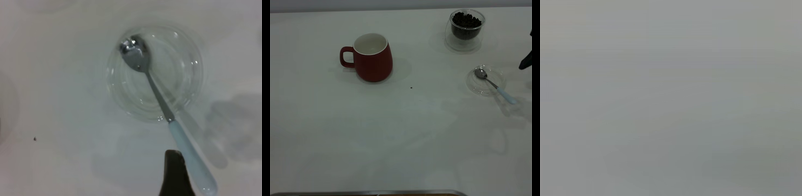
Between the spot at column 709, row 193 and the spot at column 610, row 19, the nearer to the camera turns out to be the spot at column 709, row 193.
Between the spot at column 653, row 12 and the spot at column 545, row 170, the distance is 18 cm.
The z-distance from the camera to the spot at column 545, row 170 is 51 cm.
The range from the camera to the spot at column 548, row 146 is 52 cm.
